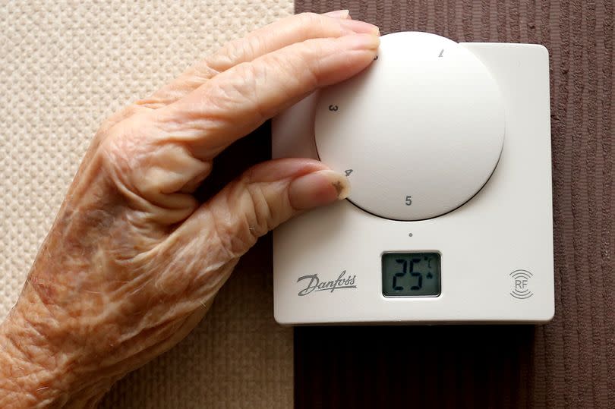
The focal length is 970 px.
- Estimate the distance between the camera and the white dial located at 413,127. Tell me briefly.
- Approximately 11.3 in.
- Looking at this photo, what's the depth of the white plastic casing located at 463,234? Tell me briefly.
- 11.5 in or so.
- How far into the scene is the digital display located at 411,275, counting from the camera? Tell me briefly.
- It's 11.5 in away.
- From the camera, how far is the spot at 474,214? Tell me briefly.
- I'd estimate 11.6 in.
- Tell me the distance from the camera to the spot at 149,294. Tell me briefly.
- Its depth is about 11.0 in.
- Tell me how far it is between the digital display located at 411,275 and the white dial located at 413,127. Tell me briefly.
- Somewhere around 1.7 in.
